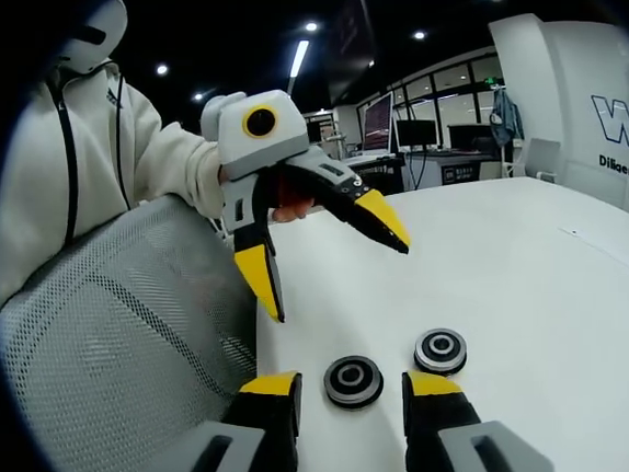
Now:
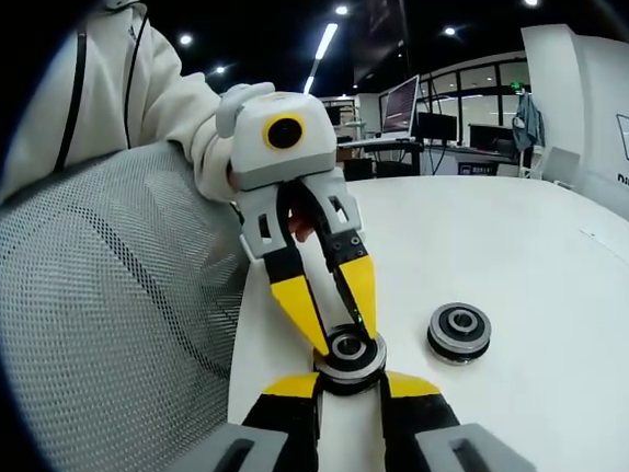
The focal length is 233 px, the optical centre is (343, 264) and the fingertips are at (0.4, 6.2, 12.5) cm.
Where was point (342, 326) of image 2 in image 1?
[344, 359]
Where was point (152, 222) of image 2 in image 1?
[164, 275]
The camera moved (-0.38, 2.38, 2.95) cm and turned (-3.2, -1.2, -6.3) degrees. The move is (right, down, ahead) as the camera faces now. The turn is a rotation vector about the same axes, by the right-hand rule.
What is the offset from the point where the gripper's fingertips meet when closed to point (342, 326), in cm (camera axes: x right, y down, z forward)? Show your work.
Match in image 1: (344, 359)
Lens distortion: too large to triangulate
Estimated depth: about 14.0 cm
Right of the camera = (x - centre x) * depth / focal length = (342 - 343) * 14.0 / 233 = -0.1 cm
Down from the camera = (y - centre y) * depth / focal length = (326 - 264) * 14.0 / 233 = 3.7 cm
From the fingertips = (right, down, depth) - fingertips = (-0.1, 3.7, 14.0) - (0.4, 6.2, 12.5) = (-0.5, -2.5, 1.5) cm
Would closing now pinch that exact spot? no
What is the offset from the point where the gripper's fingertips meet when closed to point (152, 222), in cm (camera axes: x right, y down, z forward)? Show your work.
Match in image 1: (164, 275)
Lens distortion: too large to triangulate
Estimated depth: about 15.0 cm
Right of the camera: about -16.7 cm
Down from the camera: about -3.7 cm
From the fingertips = (right, down, depth) - fingertips = (-16.7, -3.7, 15.0) - (0.4, 6.2, 12.5) = (-17.1, -9.9, 2.5) cm
Would closing now pinch that exact spot? no
